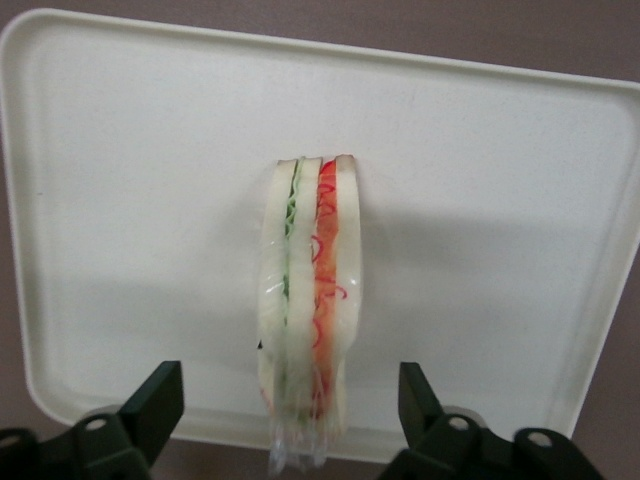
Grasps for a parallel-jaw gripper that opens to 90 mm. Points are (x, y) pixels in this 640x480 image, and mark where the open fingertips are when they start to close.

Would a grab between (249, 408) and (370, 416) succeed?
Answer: No

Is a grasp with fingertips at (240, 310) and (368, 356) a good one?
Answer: Yes

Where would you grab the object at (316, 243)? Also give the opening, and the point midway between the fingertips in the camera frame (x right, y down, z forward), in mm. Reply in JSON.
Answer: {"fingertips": [[244, 301], [376, 305]], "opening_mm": 70, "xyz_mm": [-7, 31, 206]}

